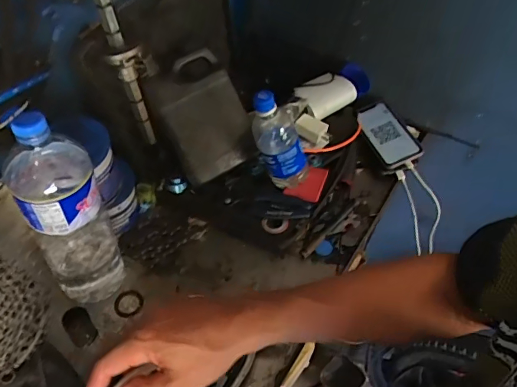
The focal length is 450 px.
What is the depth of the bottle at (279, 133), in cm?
68.5
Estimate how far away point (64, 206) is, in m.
0.513
